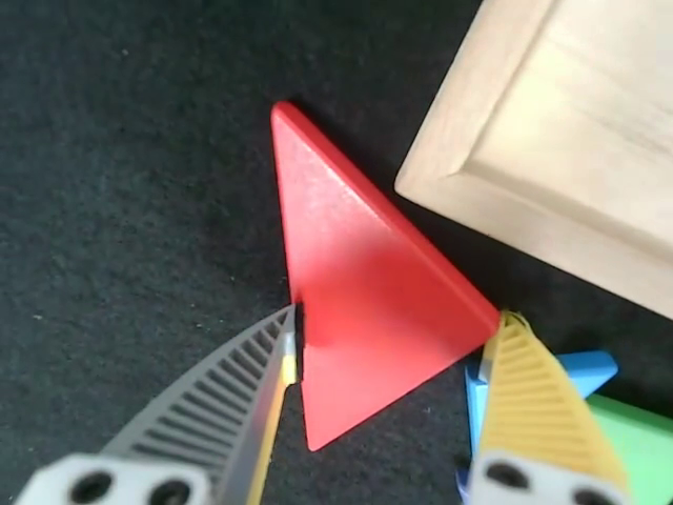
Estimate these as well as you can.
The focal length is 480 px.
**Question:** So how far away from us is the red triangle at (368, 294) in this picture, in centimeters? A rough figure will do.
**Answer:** approximately 12 cm

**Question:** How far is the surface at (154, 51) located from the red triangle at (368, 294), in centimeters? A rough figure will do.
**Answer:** approximately 7 cm

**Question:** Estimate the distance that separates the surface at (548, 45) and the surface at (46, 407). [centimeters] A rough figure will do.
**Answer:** approximately 17 cm

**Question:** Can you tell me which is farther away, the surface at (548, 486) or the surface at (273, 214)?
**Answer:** the surface at (273, 214)

